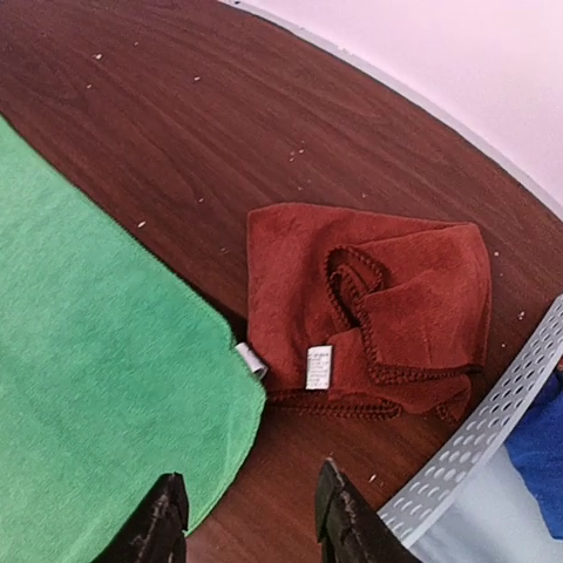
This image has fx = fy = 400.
Would the part of the green towel at pixel (47, 372) survive a crop that discards the left half of the image?
No.
Suppose you trimmed away the left half of the picture. Would most of the rust-brown towel at pixel (371, 313) remain?
Yes.
Sharing only one half of the picture, left or right, which half would mostly leave out the green towel at pixel (47, 372)?
Right.
